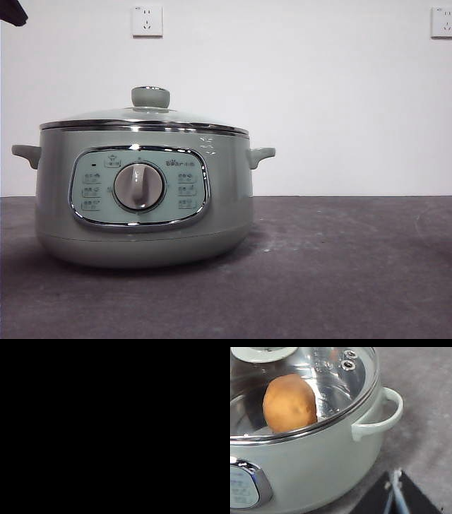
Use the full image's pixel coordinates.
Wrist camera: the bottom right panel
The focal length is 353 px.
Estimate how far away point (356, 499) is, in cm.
43.3
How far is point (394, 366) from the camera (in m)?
0.651
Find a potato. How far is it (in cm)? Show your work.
Location: (289, 404)
Edge pixels: (263, 408), (315, 396)
Size in the image = √((315 - 263)² + (408 - 396)²) = 53 px
True size ≈ 6.1 cm
Distance from the camera = focal length · true size / size in the image = 353 · 6.1 / 53 = 40.6 cm
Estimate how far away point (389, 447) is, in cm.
49.9
